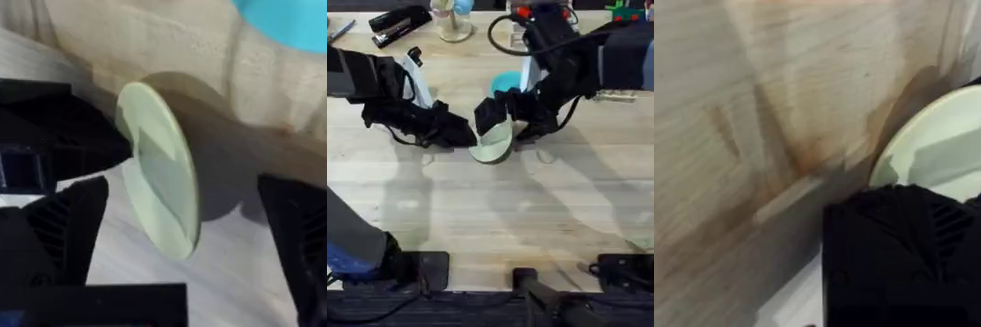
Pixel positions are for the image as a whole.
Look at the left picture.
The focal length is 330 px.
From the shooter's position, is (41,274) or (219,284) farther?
(219,284)

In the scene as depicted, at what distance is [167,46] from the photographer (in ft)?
0.652

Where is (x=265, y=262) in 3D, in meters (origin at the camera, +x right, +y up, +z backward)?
(0.072, -0.070, -0.232)

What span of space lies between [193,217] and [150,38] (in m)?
0.112

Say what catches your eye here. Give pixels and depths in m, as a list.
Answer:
- tilted plate (158, 173): 0.209 m

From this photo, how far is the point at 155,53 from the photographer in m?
0.205

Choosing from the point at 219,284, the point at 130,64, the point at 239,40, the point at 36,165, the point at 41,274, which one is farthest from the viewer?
the point at 219,284

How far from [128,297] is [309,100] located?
0.129m

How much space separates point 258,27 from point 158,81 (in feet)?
0.252

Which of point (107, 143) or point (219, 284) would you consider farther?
point (219, 284)

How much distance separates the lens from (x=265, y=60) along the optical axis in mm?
169

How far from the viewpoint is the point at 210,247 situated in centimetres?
25.8

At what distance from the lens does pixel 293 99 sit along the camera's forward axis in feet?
0.557

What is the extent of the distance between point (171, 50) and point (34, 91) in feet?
0.344

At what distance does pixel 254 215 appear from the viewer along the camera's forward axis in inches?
8.62

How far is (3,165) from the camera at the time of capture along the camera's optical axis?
0.639ft

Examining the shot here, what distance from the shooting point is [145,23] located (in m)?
0.200

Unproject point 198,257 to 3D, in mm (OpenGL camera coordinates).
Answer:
(29, -77, -271)
